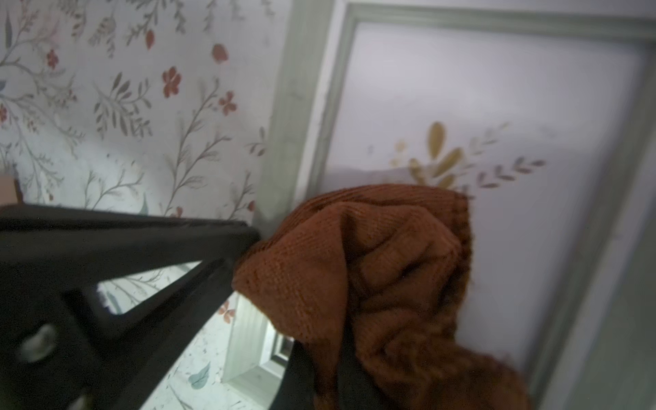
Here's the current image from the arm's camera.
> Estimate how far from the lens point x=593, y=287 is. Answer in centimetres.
8.5
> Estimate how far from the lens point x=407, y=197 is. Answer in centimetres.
9.7
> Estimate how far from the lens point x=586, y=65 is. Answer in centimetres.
8.2
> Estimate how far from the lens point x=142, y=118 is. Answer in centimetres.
15.4
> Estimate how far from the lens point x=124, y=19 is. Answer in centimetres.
15.3
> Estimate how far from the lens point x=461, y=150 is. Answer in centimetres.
9.6
